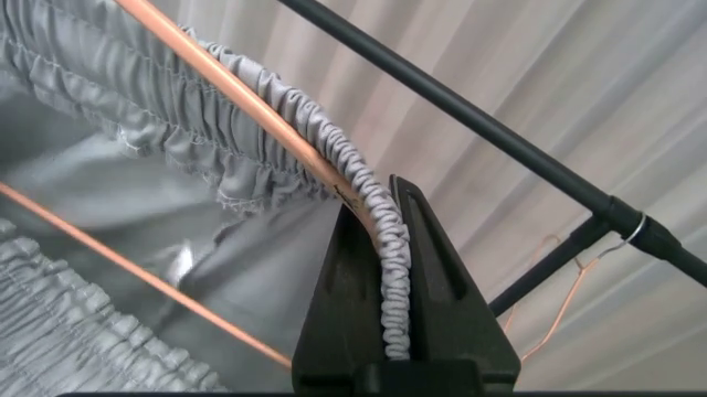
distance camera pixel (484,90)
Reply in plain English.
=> Pixel (484,90) has a depth from the camera of 99.6 cm.
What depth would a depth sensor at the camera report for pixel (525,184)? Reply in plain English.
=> Pixel (525,184) appears at a camera distance of 105.6 cm.
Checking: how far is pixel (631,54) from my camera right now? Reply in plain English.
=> Relative to the camera, pixel (631,54) sits at a depth of 85.0 cm.
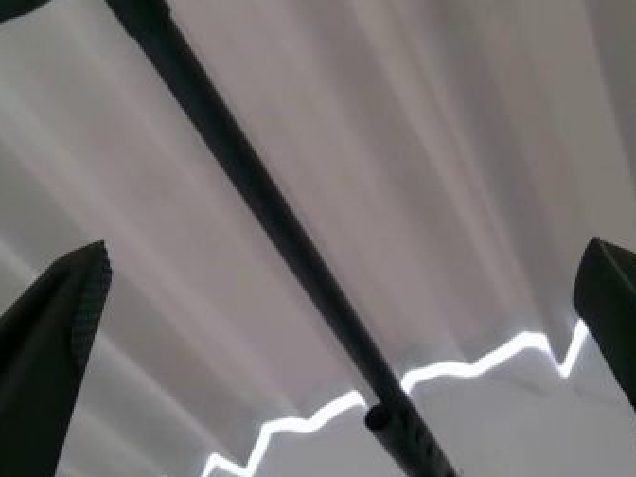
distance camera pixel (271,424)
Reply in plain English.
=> Pixel (271,424) has a depth from the camera of 148.6 cm.
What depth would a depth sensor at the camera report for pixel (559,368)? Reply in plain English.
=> Pixel (559,368) appears at a camera distance of 129.6 cm.
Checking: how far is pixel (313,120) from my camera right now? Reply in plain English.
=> Relative to the camera, pixel (313,120) sits at a depth of 104.4 cm.
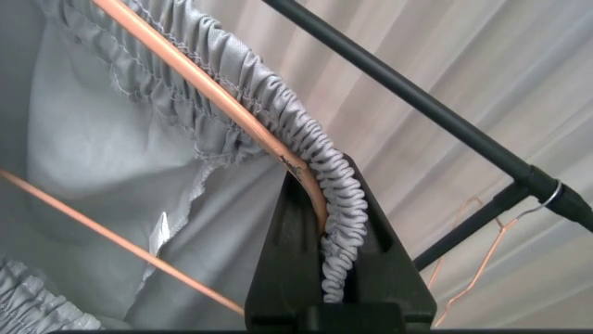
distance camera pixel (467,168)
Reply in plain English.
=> Pixel (467,168) has a depth from the camera of 103.9 cm.
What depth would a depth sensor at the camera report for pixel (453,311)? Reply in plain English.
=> Pixel (453,311) appears at a camera distance of 129.3 cm.
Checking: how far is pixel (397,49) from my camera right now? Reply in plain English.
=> Relative to the camera, pixel (397,49) sits at a depth of 97.7 cm.
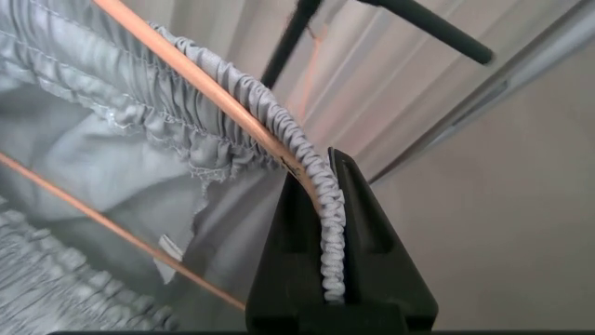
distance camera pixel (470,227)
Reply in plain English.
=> Pixel (470,227) has a depth from the camera of 109.5 cm.
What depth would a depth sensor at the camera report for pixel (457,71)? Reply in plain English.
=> Pixel (457,71) appears at a camera distance of 119.9 cm.
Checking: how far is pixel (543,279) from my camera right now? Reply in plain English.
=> Relative to the camera, pixel (543,279) sits at a depth of 88.7 cm.
